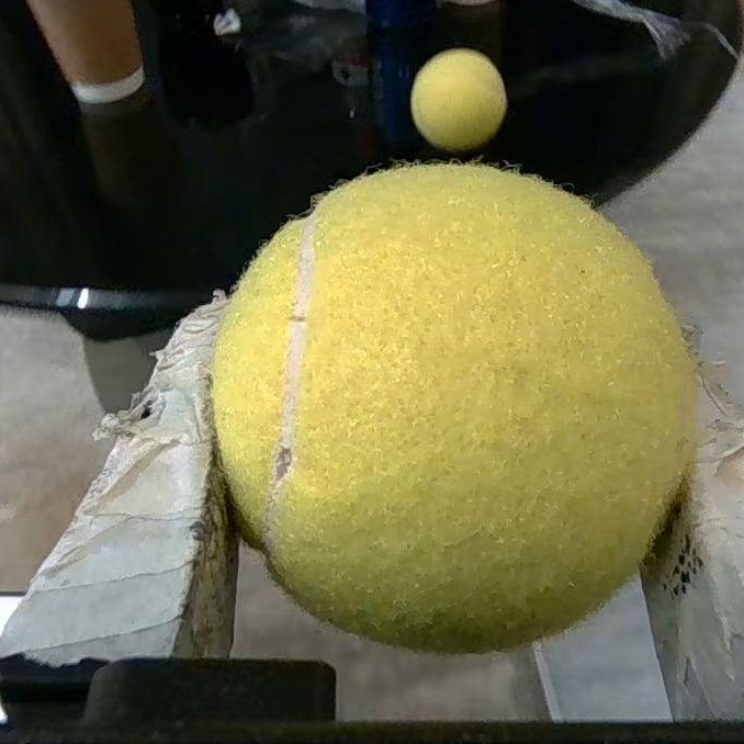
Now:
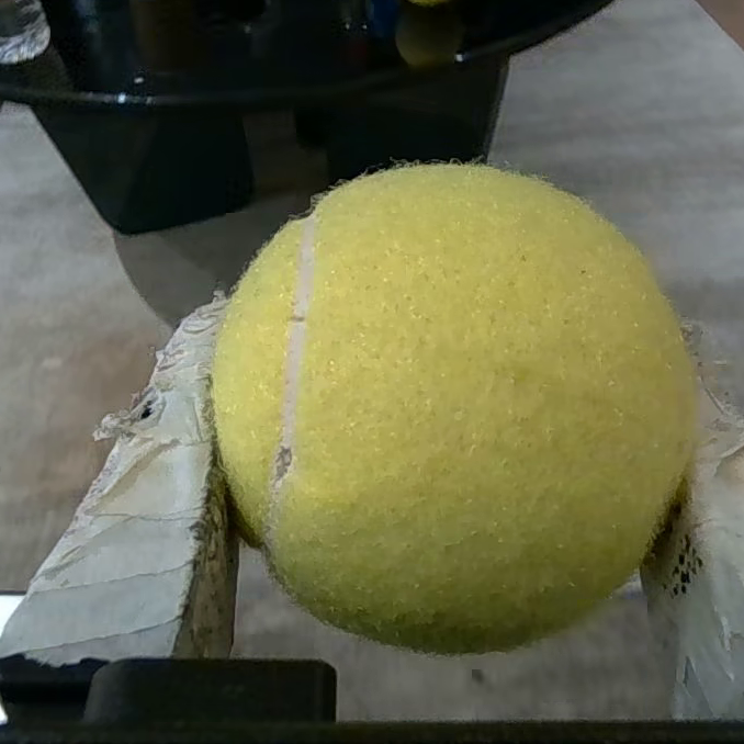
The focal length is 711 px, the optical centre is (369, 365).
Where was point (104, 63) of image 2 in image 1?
[36, 233]
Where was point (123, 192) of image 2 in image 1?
hidden
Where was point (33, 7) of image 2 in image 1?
out of view
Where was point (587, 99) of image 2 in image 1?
hidden
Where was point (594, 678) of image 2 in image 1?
out of view
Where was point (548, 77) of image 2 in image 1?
hidden
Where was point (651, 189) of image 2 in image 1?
[702, 292]
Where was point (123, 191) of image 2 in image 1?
hidden
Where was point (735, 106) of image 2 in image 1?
out of view
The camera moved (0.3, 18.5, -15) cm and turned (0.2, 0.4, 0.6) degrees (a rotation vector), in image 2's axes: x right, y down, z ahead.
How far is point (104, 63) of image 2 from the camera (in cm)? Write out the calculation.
In image 1: (36, 233)
Lens distortion: small
Without the rotation = (36, 233) rotated by (-0.2, -0.4, -0.6) degrees = (29, 239)
Disparity in y = 239 - 63 = 176 px
Pixels from centre = 239 - 365 = -126 px
Depth = (focal length * move down - pixels from centre * move ahead) / disparity = (711 * 18.5 - (-126) * (-15)) / 176 = (13153.5 - 1890) / 176 = 11263.5 / 176 = 64.0 cm
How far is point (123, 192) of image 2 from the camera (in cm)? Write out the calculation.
In image 1: hidden, so can't triangulate
Depth by eye ~ 108.8 cm
